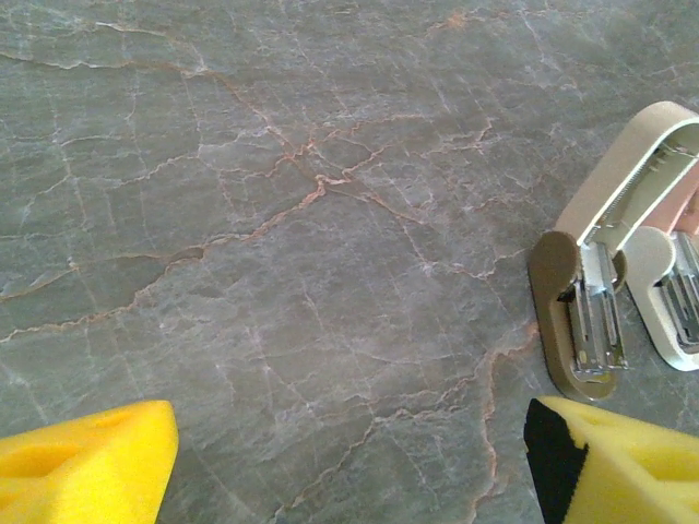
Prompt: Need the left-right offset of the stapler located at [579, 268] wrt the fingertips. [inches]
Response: right: 3.5

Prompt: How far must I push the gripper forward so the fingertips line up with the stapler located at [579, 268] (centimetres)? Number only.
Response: 8.0

